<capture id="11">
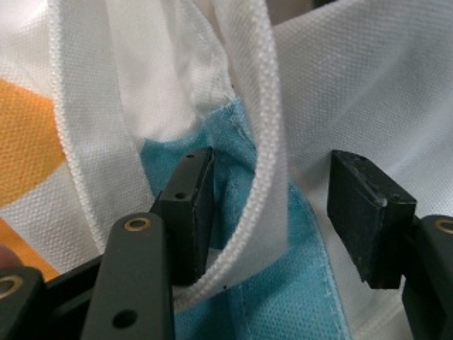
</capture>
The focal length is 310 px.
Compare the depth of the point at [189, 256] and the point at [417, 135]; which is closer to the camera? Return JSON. {"answer": "point at [189, 256]"}
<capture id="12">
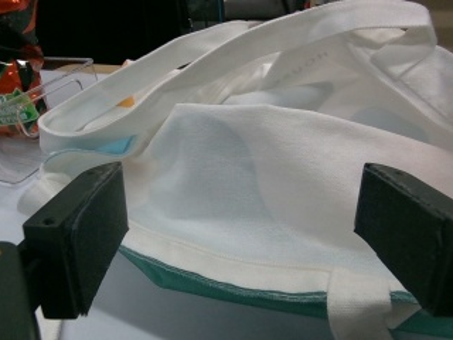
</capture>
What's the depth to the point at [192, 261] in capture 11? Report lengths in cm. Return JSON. {"answer_cm": 8.1}
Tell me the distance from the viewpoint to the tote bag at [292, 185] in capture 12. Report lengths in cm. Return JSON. {"answer_cm": 17.3}
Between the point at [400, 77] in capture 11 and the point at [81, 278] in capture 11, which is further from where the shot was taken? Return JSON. {"answer": "point at [400, 77] in capture 11"}
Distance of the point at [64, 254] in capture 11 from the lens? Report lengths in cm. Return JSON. {"answer_cm": 10.0}
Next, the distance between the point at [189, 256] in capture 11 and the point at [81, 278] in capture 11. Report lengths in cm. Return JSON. {"answer_cm": 2.5}
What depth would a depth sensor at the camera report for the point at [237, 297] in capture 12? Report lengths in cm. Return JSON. {"answer_cm": 17.6}
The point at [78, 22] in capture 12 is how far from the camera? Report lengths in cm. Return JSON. {"answer_cm": 143.4}
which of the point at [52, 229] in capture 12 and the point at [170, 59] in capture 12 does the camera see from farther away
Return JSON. {"answer": "point at [170, 59] in capture 12"}
